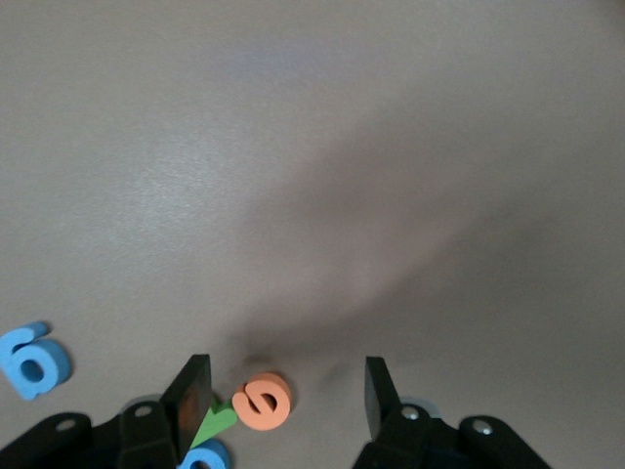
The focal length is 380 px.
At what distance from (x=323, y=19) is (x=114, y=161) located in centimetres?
11.1

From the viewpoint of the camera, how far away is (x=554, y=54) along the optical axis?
6.21 inches

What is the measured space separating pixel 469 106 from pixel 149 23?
142 millimetres

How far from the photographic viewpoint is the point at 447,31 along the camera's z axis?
0.158 meters

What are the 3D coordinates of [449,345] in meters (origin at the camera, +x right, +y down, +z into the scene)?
(0.063, 0.051, 0.177)

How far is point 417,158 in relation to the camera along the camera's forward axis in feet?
0.543

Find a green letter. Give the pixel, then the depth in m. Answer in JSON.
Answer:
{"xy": [216, 423], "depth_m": 0.176}

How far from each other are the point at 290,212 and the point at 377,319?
2.51 inches

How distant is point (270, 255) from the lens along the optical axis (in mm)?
173

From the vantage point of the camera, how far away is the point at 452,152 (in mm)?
165

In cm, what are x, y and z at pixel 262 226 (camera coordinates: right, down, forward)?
(-2.4, -0.4, 17.1)

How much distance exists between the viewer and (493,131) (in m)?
0.163

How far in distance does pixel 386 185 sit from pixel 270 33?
0.081m

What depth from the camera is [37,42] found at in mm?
163

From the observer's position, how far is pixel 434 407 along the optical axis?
0.172 m
